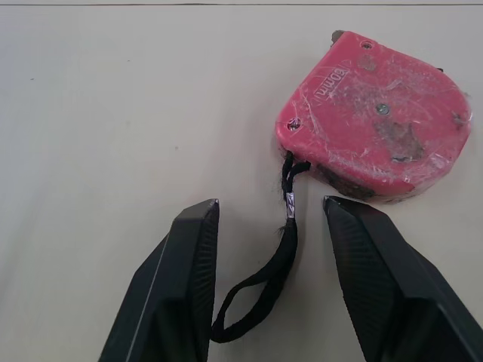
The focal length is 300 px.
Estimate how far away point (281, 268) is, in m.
0.094
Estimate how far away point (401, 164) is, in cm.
9.2
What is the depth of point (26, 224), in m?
0.109
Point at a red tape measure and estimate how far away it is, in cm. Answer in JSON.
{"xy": [373, 113], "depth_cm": 10.1}
